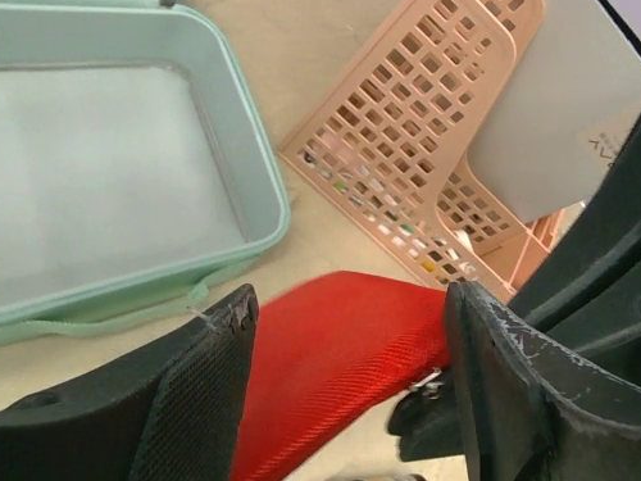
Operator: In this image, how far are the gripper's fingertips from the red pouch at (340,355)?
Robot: 19 millimeters
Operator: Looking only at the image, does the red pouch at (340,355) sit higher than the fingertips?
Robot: no
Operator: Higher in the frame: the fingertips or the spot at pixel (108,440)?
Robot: the fingertips
